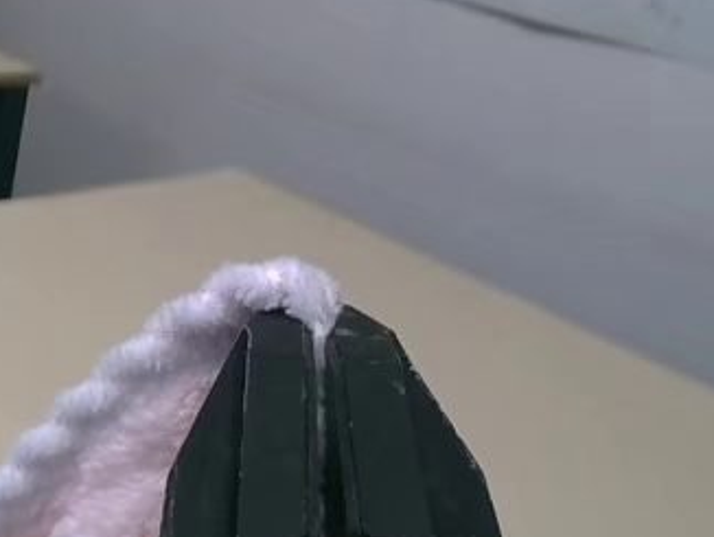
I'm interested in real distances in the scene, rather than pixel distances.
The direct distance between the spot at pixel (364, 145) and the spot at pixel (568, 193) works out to 30.4 cm.
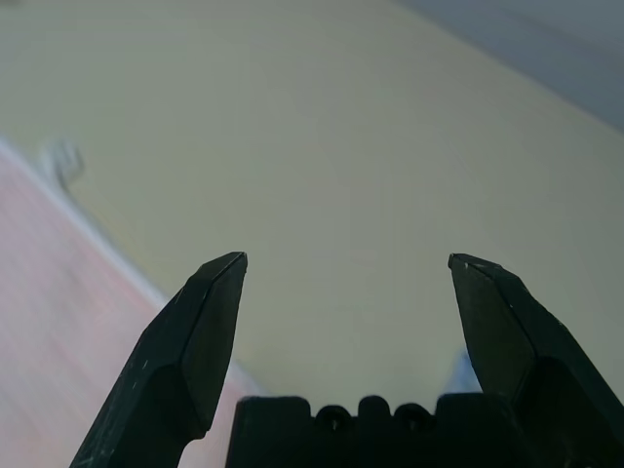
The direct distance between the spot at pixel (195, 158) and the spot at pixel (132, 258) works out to 10.7 cm.
